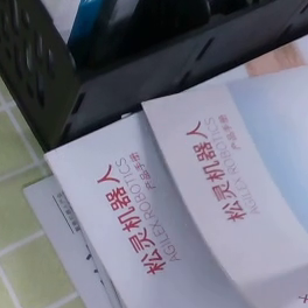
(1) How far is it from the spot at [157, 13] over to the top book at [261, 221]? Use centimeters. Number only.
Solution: 14
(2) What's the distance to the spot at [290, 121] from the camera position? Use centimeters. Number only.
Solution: 46
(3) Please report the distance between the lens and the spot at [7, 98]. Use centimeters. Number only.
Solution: 45
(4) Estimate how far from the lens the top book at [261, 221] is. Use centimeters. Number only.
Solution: 42
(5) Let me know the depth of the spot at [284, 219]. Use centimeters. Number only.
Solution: 43
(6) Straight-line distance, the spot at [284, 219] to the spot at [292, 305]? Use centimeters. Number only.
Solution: 6
